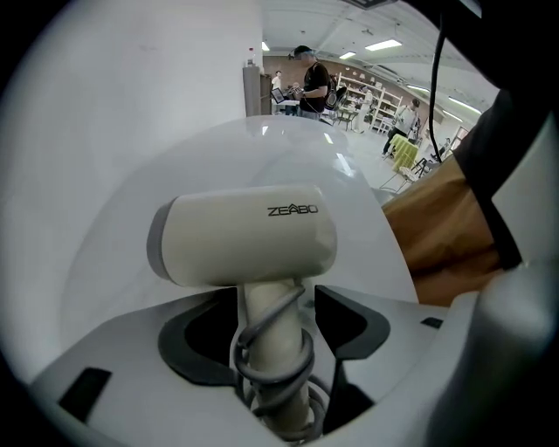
Operator: What's the depth to point <217, 301> (centimeters)? A rough figure will do. Spell it out.
Robot: Six centimetres.
Operator: How far away from the viewer does point <311, 318> sit (centimeters)? A rough figure will do. Spell it out.
Robot: Nine centimetres.
Operator: How far is point <217, 301> away from point <311, 318> (centimeters)? A rough figure will do. Spell it out.
Robot: Seven centimetres.
